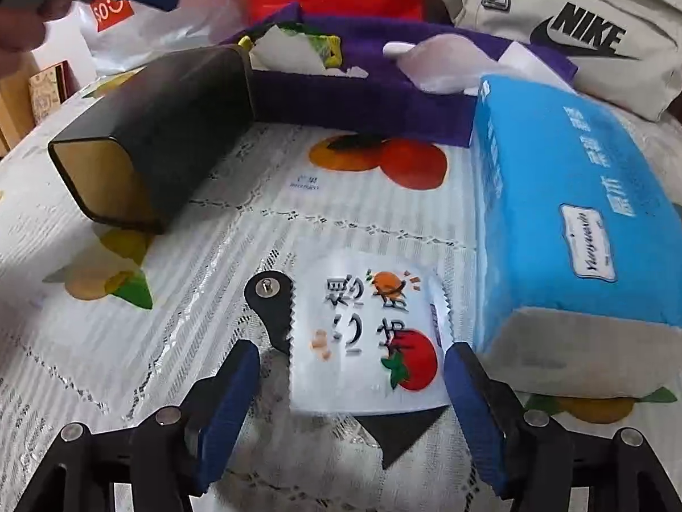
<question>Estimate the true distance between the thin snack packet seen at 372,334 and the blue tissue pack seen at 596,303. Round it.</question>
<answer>3 inches</answer>
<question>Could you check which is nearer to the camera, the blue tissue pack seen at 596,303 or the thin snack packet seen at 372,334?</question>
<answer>The blue tissue pack</answer>
